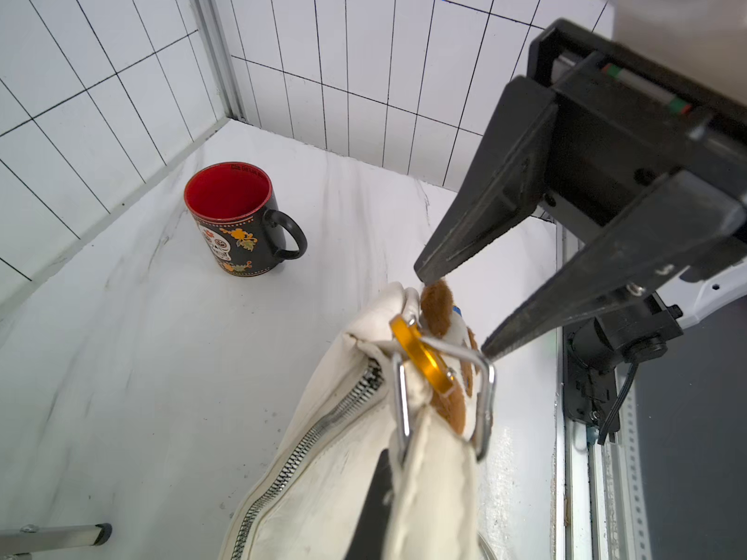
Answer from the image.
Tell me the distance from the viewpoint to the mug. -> ~0.427 metres
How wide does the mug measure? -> ~0.099 metres
